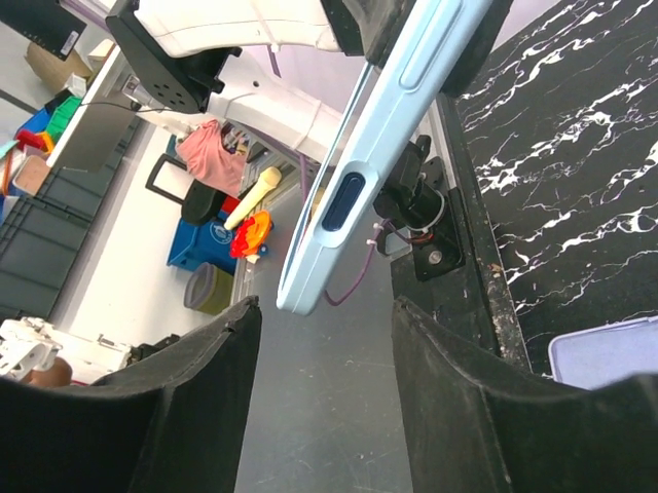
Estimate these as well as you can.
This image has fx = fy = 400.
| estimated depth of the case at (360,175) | 3.9 inches |
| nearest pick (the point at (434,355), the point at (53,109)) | The point at (434,355) |
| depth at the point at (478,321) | 18.0 inches |
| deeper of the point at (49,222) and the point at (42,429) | The point at (49,222) |
